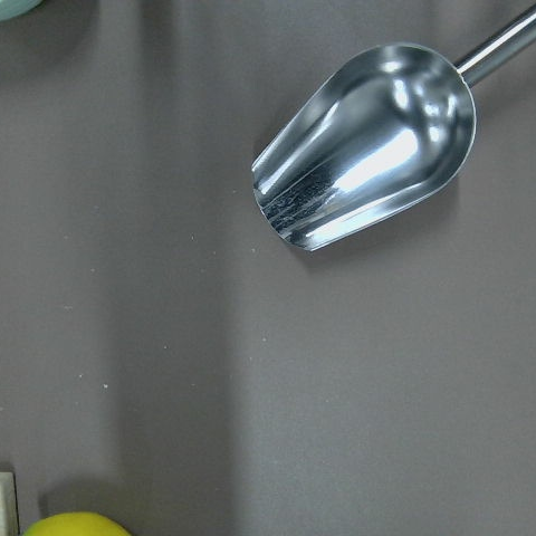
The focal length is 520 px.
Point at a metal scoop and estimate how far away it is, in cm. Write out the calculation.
Location: (383, 134)
Edges: (367, 51), (468, 152)
Size in the image = sqrt((468 - 367)^2 + (152 - 51)^2) = 143 px
Actual size: about 8.7 cm
Distance from the camera = focal length * actual size / size in the image = 520 * 8.7 / 143 = 31.6 cm
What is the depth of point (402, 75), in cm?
32.3
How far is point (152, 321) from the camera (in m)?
0.369
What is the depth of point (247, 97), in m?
0.362
